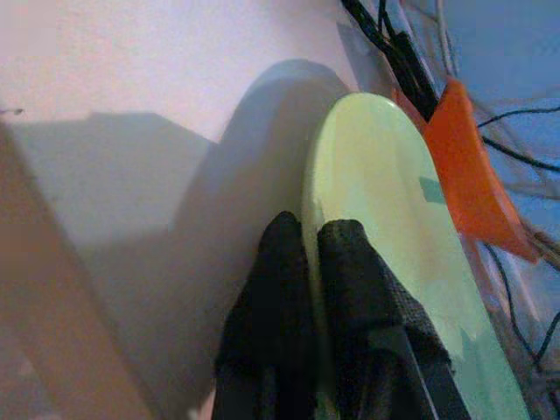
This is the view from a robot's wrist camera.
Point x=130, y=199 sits 8 cm from the camera.
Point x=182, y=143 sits 9 cm from the camera.
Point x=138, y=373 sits 6 cm from the camera.
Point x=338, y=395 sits 6 cm from the camera.
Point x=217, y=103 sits 11 cm from the camera.
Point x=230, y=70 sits 12 cm from the camera.
